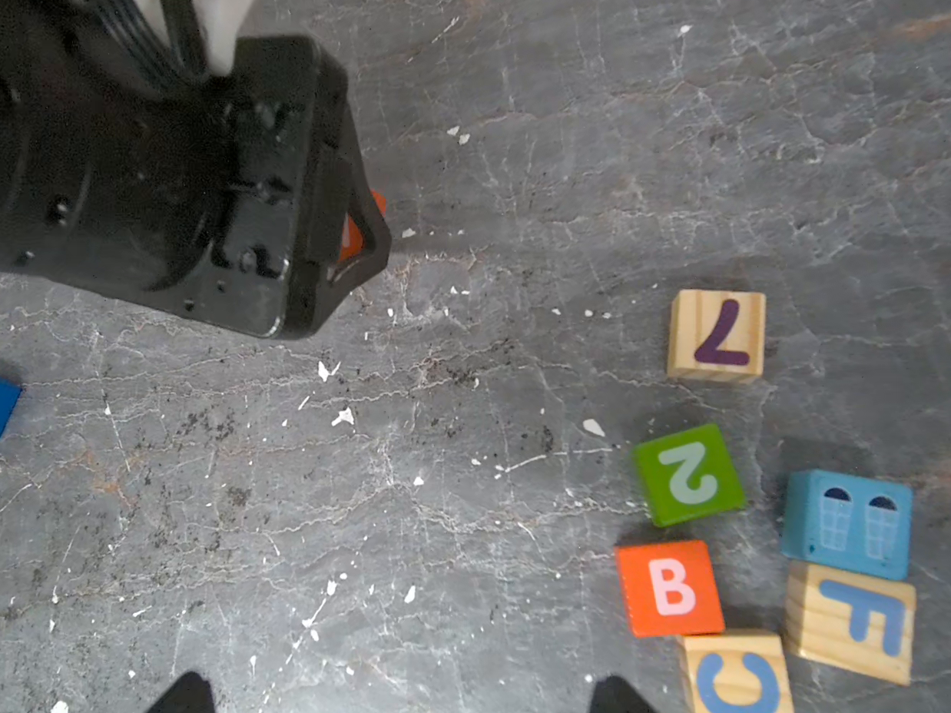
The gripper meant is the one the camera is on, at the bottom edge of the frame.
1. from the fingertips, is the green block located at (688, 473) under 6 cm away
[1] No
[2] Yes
[1] No
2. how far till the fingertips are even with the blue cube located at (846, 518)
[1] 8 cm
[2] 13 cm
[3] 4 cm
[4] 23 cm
[1] 8 cm
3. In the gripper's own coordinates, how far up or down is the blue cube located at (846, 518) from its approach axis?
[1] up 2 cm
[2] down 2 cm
[2] down 2 cm
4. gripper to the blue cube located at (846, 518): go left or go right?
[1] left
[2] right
[2] right
